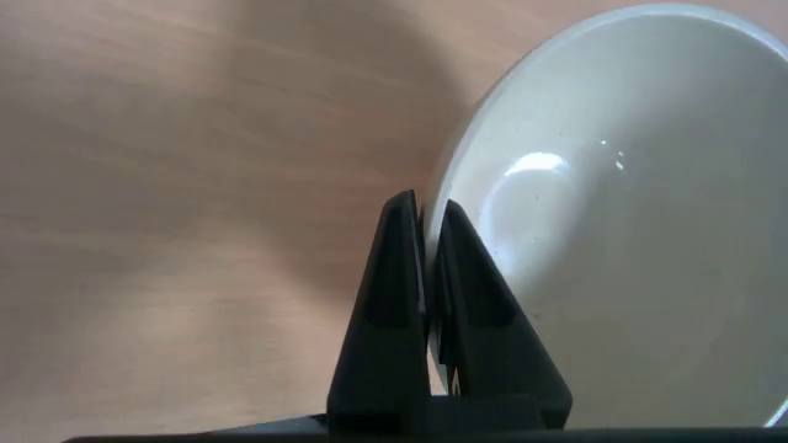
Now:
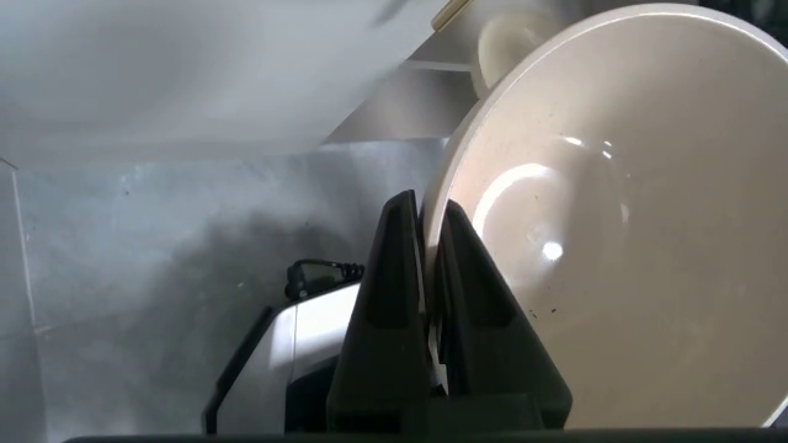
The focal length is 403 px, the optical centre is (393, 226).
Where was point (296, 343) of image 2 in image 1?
out of view
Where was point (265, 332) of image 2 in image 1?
out of view
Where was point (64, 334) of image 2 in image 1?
out of view
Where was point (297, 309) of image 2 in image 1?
out of view
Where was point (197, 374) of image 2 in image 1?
out of view
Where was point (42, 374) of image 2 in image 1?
out of view
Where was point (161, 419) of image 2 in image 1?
out of view
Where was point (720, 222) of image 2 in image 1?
out of view
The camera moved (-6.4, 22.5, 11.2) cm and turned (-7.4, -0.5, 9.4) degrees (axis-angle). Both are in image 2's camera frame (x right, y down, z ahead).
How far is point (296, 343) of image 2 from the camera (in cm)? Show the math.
Same point in image 1: out of view, so can't triangulate
Depth ≈ 52.7 cm
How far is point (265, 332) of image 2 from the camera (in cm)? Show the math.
Same point in image 1: out of view, so can't triangulate
Depth ≈ 51.3 cm
